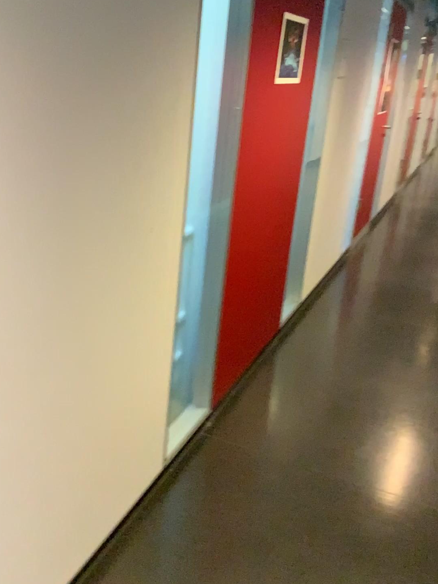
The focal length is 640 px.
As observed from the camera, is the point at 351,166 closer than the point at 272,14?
No

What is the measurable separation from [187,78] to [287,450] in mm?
1623

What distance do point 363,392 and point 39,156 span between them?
94.9 inches

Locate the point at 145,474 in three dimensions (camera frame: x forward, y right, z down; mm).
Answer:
(2283, -258, 638)

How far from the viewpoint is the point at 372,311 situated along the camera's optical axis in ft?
14.3

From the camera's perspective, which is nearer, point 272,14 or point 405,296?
point 272,14

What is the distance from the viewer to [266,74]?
262 cm

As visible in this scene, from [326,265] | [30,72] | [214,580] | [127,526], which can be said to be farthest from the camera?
[326,265]

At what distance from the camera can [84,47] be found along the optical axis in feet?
4.53

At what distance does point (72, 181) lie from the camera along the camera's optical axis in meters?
1.45

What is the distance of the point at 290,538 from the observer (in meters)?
2.25

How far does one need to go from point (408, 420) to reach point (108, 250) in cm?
197

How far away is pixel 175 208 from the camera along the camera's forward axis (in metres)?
1.95

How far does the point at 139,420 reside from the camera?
84.5 inches

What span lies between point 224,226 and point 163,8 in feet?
3.48

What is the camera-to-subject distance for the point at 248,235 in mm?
2693

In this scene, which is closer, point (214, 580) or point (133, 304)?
point (133, 304)

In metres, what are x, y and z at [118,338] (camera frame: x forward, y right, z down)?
(1.85, -0.29, 0.13)

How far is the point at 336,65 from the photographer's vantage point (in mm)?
3636

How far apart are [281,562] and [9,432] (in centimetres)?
113

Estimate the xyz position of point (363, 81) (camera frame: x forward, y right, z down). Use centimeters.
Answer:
(394, 90, -131)

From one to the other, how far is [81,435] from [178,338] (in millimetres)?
967

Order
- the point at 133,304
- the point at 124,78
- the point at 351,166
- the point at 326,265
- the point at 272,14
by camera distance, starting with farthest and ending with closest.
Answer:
the point at 326,265 > the point at 351,166 > the point at 272,14 > the point at 133,304 > the point at 124,78
